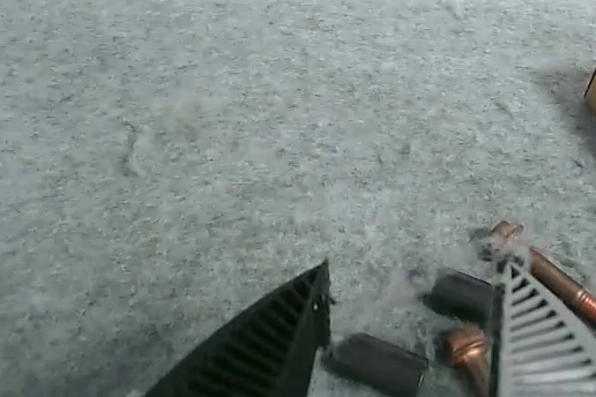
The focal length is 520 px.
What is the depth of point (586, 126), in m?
0.316
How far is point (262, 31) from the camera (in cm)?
36.8
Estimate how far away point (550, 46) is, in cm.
37.9
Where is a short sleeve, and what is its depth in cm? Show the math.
Location: (379, 366)
Edge pixels: (366, 386), (384, 341)
Size in pixels = sqrt((384 - 366)**2 + (386 - 341)**2) = 48 px
True size ~ 1.7 cm
Distance from the camera = focal length * true size / size in pixels = 520 * 1.7 / 48 = 18.4 cm
